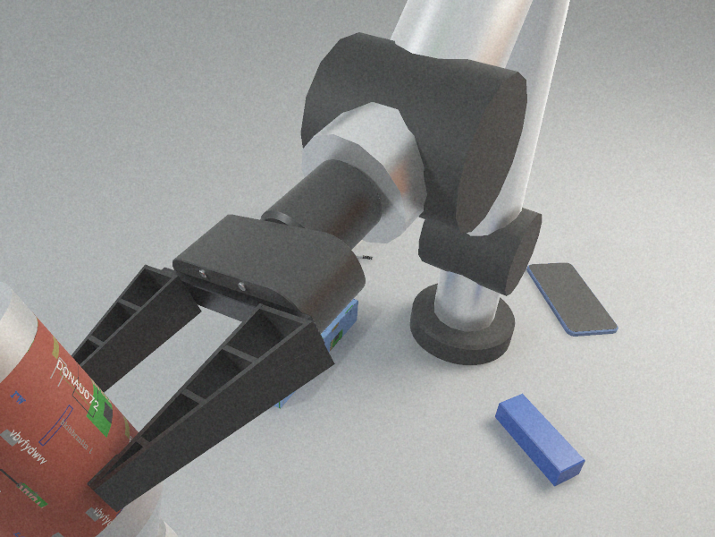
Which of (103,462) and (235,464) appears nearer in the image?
(103,462)

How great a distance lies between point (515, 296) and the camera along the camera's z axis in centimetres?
87.4

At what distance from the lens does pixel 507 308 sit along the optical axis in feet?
2.614

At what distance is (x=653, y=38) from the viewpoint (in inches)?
81.48

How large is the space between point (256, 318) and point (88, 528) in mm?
107

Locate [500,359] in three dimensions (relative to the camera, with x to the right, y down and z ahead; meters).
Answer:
(0.183, 0.116, 0.769)

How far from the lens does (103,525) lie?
0.242 metres

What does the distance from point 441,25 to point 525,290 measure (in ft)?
1.918

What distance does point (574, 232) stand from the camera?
3.366 feet

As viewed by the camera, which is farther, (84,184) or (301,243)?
(84,184)

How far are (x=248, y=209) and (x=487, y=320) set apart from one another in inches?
18.37

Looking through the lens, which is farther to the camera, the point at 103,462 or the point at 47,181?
the point at 47,181

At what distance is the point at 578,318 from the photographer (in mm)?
831

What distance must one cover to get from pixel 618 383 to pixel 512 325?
0.477 feet

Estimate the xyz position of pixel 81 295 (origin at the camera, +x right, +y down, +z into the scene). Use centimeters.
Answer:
(-37.5, 3.7, 81.7)

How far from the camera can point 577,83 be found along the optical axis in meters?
1.640

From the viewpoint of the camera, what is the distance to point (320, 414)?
0.680 meters
